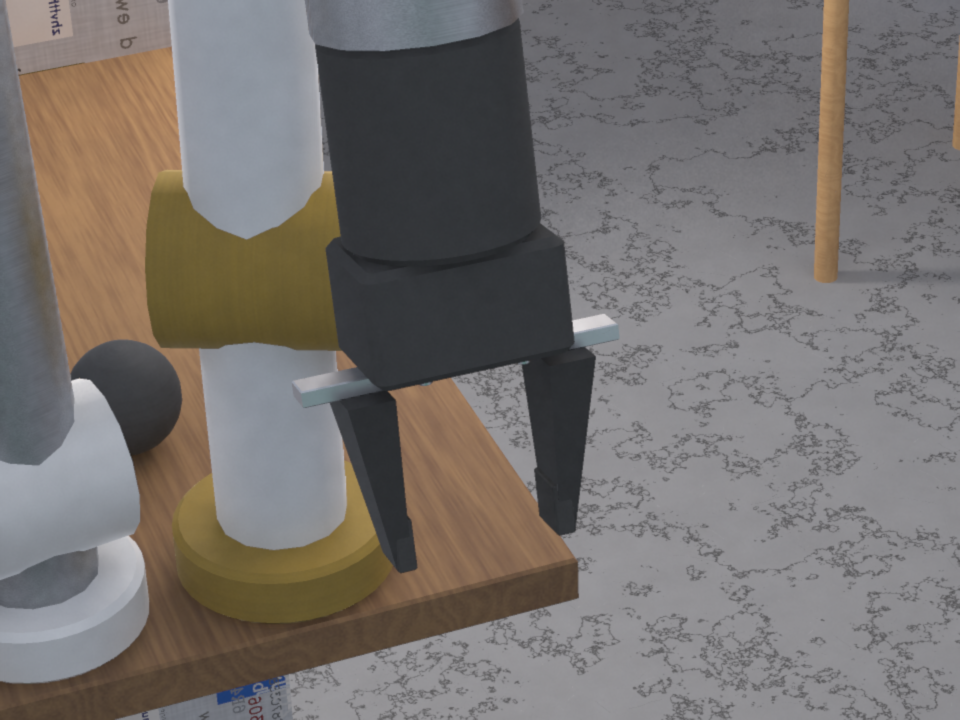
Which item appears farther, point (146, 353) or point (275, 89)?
point (146, 353)

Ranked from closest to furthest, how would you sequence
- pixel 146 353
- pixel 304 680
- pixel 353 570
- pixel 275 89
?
1. pixel 275 89
2. pixel 353 570
3. pixel 146 353
4. pixel 304 680

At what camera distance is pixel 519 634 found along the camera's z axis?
2.664m

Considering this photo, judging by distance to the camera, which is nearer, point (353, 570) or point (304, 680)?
point (353, 570)

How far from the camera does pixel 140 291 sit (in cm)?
181.6

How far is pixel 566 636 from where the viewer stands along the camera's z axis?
2.659 m

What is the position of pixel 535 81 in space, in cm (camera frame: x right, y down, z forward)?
(7.5, -37.7, 367.4)

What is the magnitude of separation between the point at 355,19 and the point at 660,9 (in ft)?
10.004

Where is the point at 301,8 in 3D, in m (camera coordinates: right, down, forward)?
(-0.090, -0.177, 1.366)

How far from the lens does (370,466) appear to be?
89.6 centimetres

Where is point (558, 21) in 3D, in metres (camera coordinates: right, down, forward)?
(0.111, -0.477, 3.829)

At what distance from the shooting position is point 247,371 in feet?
4.742

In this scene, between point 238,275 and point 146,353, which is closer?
point 238,275

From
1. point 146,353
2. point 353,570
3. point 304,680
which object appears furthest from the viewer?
point 304,680

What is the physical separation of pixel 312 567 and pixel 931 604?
1312mm

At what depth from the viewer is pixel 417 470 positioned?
64.10 inches

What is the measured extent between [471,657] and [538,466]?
67.51 inches

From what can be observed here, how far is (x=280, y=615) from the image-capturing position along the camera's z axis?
4.918 ft

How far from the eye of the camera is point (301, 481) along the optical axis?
148.7 cm

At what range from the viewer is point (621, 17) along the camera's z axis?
3.833 m

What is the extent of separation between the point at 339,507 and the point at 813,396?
1549mm

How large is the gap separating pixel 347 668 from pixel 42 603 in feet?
3.863
